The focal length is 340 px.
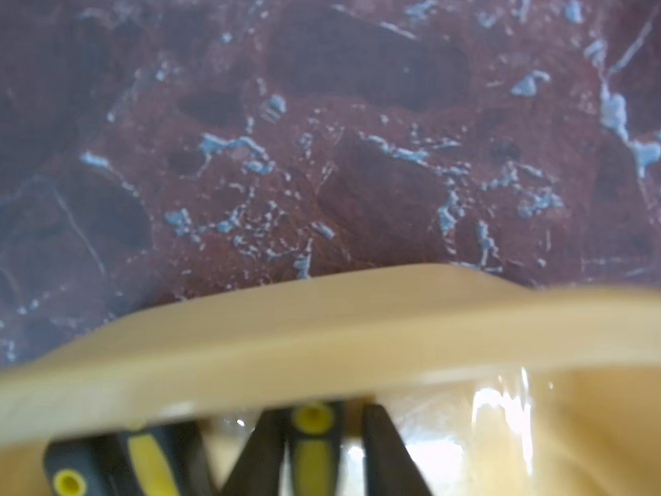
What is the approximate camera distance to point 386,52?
87 millimetres

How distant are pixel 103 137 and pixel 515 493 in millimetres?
152

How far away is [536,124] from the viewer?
3.56 inches

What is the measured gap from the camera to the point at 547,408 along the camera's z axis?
0.320 feet

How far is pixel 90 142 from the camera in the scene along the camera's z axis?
3.52 inches

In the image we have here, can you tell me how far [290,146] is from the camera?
9.0cm

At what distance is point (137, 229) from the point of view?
9.4cm

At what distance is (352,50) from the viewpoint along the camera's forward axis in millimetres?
86

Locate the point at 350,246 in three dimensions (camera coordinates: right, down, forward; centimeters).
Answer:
(0.6, -0.1, 9.6)

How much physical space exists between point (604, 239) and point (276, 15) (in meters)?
0.107

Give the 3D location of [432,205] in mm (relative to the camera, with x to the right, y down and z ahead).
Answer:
(28, -11, 94)

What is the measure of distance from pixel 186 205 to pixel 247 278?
26 millimetres

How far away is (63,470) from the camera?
0.087 metres

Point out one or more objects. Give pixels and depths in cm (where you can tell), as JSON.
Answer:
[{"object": "file", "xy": [311, 465], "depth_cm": 9.0}, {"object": "box", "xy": [311, 335]}]

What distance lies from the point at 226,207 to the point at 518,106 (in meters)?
0.083
